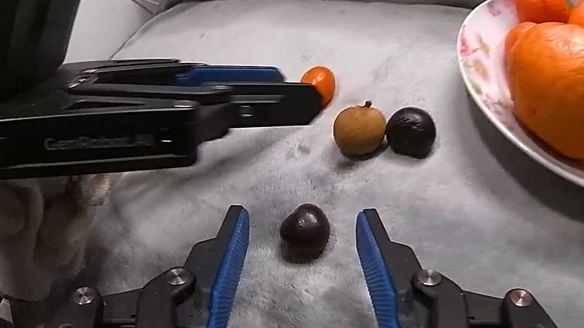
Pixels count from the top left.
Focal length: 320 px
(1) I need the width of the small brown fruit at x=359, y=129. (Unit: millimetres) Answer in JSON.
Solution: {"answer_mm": 29}
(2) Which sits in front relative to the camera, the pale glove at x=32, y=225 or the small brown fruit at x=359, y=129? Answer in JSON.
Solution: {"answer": "pale glove"}
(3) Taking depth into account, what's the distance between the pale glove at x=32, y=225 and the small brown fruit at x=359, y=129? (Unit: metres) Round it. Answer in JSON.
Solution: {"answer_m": 0.17}
